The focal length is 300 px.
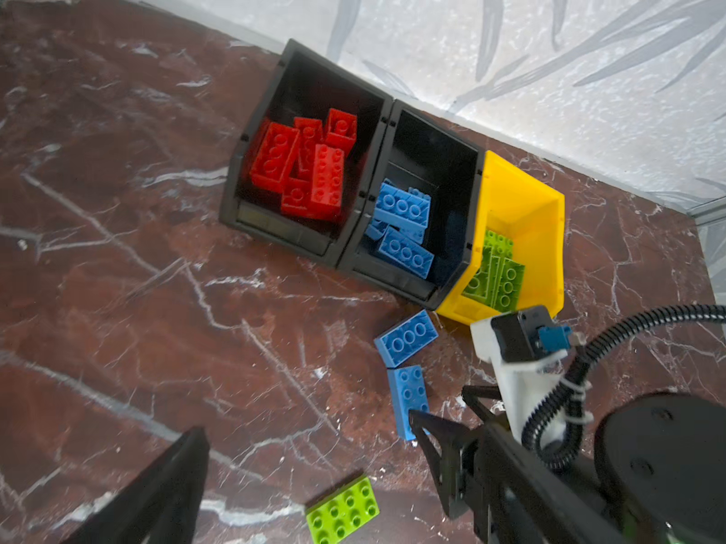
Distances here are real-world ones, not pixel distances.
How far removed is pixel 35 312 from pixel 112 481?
14.2 centimetres

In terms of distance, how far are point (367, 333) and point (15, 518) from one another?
0.30 meters

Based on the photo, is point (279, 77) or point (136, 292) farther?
point (279, 77)

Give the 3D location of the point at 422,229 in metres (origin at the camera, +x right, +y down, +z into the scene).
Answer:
(0.064, -0.044, 0.342)

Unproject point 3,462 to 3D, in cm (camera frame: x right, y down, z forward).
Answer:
(-26.3, 13.1, 20.6)

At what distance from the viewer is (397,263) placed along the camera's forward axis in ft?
1.15

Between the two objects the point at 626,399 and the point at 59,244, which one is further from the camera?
the point at 626,399

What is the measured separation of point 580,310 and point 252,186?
483mm

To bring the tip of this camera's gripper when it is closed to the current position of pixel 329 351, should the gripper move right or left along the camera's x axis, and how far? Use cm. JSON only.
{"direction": "left", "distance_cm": 3.0}

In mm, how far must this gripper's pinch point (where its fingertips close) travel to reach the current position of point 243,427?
218

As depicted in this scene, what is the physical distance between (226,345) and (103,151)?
0.706 feet

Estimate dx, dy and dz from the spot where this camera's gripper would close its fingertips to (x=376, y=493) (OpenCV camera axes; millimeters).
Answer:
(18, 152, 204)

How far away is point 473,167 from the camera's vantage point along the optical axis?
359 mm

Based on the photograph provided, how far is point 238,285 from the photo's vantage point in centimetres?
29.9

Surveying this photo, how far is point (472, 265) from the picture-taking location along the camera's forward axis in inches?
12.38

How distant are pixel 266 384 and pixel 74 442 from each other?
0.486ft

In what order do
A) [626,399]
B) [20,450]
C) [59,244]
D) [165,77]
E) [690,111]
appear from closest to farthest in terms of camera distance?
[20,450] → [59,244] → [165,77] → [626,399] → [690,111]

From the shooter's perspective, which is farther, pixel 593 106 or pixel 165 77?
pixel 593 106

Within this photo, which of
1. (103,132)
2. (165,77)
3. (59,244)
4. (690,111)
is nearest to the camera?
(59,244)

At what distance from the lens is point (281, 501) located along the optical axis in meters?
0.27

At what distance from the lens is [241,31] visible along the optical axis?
1.252 ft

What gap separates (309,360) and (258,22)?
1.337 feet

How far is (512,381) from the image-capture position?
211 millimetres

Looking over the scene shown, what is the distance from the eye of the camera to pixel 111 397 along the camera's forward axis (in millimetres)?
239

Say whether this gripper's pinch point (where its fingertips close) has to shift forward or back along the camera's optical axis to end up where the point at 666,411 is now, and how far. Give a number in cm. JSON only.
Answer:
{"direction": "forward", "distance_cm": 4.7}

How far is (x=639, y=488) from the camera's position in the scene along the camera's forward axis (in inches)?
4.93

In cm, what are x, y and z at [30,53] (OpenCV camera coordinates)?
(-32.8, -20.1, 27.8)
